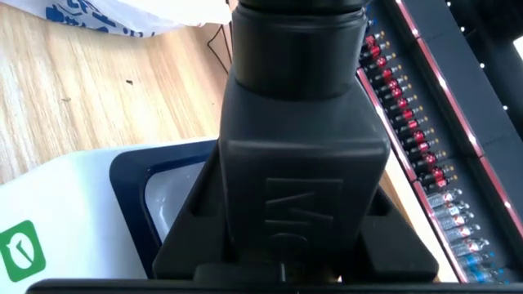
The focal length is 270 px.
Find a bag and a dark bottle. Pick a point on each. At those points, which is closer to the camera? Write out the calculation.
Bag: pixel (140, 19), depth ≈ 21.2 cm
Dark bottle: pixel (422, 166), depth ≈ 196.3 cm
Depths: 21.2 < 196.3
Closer: bag
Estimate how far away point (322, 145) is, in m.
0.055
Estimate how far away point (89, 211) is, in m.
0.094
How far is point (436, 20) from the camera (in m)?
1.970
